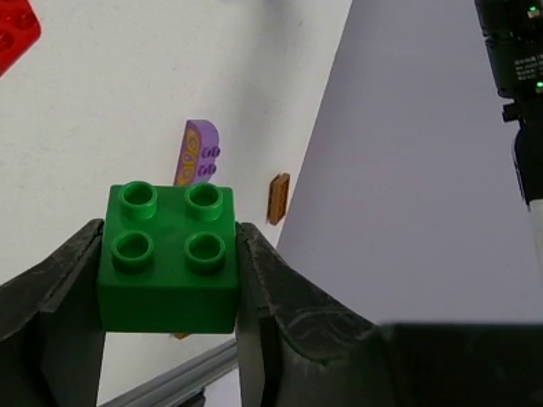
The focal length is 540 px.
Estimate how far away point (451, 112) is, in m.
0.740
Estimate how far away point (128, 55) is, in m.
0.366
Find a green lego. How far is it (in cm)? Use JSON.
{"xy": [167, 270], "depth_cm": 11.8}
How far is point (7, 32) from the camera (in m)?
0.250
